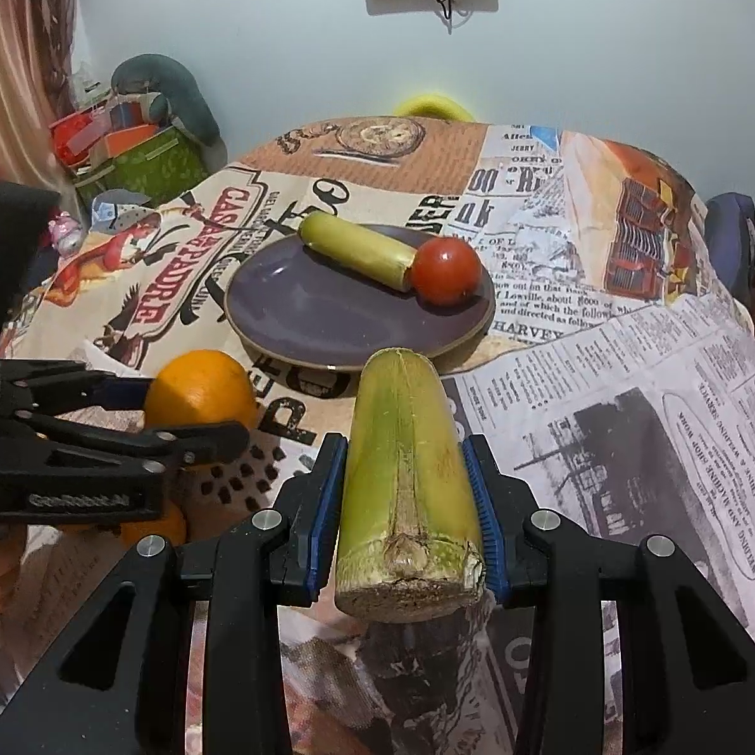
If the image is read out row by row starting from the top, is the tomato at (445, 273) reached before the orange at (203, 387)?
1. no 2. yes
2. yes

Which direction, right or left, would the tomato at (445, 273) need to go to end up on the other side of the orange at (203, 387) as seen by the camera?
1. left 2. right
1. left

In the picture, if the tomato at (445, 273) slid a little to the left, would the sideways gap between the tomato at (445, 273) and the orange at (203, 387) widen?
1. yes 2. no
2. no

